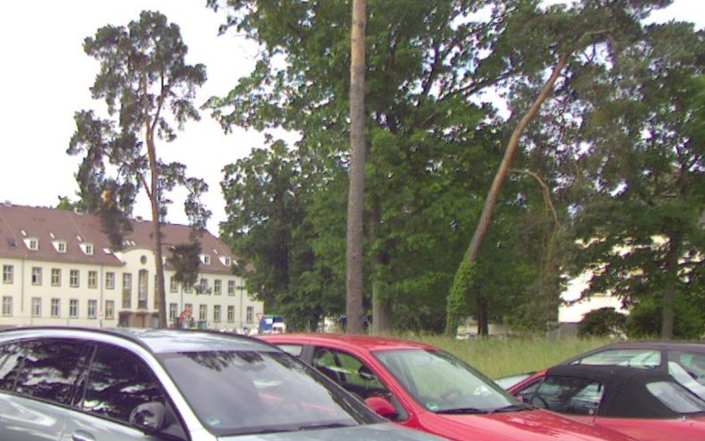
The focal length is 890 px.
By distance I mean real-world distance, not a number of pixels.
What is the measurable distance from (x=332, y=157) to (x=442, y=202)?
20.6 feet

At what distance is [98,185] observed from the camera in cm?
5821

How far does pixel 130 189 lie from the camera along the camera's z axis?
59.3 metres

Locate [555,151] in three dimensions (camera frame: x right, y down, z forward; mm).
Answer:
(10066, -3266, 51065)

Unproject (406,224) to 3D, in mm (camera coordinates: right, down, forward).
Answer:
(2683, 288, 50888)

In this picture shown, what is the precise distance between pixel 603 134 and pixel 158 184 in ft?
88.8

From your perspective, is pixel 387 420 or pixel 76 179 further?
pixel 76 179

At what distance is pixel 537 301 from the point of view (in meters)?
47.9

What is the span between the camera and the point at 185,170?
59325 millimetres

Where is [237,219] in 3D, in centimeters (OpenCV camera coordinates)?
(-1011, -21, 7927)

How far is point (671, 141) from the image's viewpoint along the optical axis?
62.2 m

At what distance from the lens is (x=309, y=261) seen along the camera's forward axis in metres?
76.9

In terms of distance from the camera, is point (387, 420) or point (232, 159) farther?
point (232, 159)

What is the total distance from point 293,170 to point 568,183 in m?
34.0

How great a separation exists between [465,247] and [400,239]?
140 inches

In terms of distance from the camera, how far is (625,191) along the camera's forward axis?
59.6 metres

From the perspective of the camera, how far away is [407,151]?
47.3m

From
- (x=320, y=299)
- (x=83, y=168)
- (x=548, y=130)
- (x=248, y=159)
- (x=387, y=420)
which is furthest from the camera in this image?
(x=248, y=159)

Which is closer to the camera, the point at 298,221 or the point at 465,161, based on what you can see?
the point at 465,161

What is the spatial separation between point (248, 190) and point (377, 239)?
1117 inches

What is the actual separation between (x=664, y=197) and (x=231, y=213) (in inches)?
1425

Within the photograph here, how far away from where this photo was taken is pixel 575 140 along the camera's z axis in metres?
49.9

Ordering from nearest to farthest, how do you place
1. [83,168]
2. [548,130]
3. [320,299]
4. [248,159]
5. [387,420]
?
[387,420] → [548,130] → [83,168] → [320,299] → [248,159]
